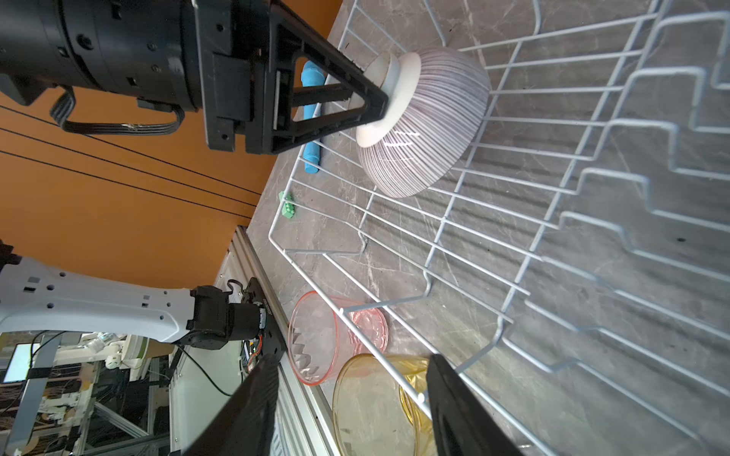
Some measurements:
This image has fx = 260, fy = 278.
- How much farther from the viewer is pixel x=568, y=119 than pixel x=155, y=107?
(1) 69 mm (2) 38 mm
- 1
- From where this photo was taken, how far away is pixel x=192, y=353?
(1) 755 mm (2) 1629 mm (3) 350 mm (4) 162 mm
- 1
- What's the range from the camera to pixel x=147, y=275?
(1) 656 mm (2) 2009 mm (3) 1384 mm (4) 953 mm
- 1
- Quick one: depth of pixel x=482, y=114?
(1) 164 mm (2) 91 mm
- 1
